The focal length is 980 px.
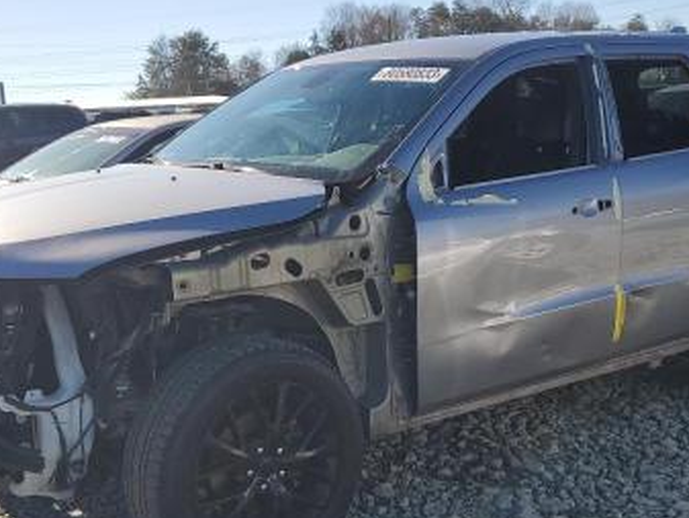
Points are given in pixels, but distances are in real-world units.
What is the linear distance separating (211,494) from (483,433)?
5.91 feet

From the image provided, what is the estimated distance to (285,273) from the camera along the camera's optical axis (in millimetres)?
3288

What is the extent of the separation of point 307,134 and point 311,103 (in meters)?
0.28

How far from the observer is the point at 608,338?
4.28 m

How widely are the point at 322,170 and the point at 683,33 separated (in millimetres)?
2253

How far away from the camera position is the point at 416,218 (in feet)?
11.6

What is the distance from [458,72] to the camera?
3924 mm

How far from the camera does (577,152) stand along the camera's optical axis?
4198 millimetres

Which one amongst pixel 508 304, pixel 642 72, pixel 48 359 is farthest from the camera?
pixel 642 72

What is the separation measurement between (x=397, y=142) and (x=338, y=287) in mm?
615

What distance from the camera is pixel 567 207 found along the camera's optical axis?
13.2 feet

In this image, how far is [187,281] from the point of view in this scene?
3.05 meters

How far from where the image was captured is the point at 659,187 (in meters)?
4.38

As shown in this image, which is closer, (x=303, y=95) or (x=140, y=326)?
(x=140, y=326)

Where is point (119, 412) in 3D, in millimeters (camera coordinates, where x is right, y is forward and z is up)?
(-741, 3187, -504)

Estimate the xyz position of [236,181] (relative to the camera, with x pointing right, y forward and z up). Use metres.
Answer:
(-0.40, 3.67, 0.28)

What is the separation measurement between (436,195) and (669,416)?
6.63 ft

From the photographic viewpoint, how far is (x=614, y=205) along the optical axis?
13.7 feet

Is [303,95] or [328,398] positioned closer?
[328,398]

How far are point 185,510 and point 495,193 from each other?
168cm

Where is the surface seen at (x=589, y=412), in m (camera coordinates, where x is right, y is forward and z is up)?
(1.22, 4.89, -0.77)

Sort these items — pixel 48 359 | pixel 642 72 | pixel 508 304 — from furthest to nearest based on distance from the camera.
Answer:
1. pixel 642 72
2. pixel 508 304
3. pixel 48 359

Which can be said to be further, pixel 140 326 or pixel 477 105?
pixel 477 105
